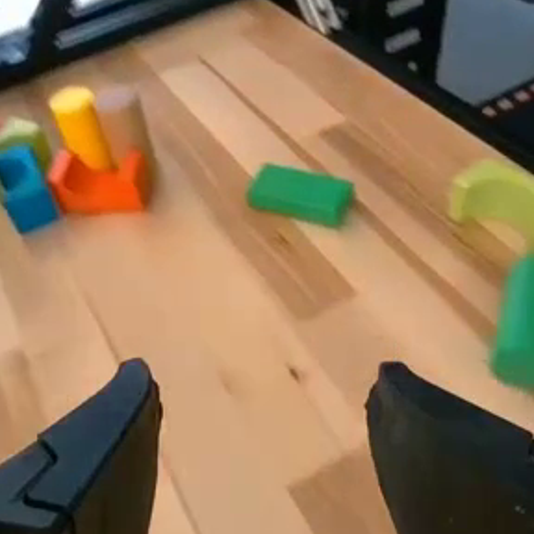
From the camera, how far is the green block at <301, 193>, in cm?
36.4 cm.
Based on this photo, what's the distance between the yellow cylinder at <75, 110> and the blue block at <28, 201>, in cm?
I'd say 6.5 cm.
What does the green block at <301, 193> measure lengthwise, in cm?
It measures roughly 6.1 cm.
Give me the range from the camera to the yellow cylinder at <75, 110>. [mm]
Somewhere near 382 mm.
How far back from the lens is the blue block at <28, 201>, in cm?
The depth is 38.6 cm.
